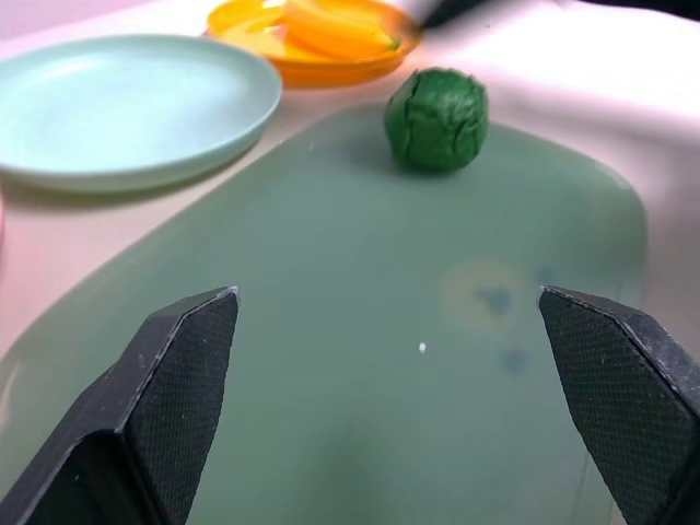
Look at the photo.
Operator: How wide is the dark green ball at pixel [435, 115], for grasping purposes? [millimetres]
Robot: About 58 millimetres.
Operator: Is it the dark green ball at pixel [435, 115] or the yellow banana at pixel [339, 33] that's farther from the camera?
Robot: The yellow banana.
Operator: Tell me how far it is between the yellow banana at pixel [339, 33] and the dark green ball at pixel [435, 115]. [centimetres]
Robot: About 22.2 centimetres.
